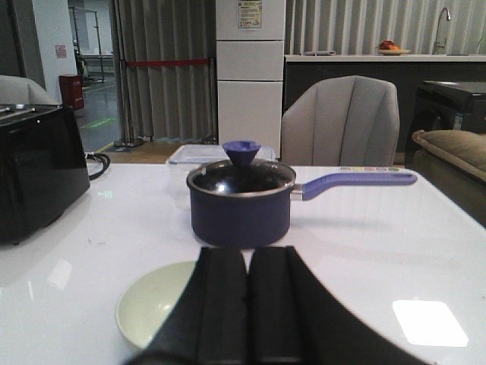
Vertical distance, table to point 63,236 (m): 0.000
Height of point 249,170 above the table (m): 0.095
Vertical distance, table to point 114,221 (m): 0.000
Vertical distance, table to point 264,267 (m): 0.227
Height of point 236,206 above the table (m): 0.071
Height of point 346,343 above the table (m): 0.232
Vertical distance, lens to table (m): 0.286
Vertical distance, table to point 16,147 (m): 0.145
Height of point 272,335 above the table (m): 0.227
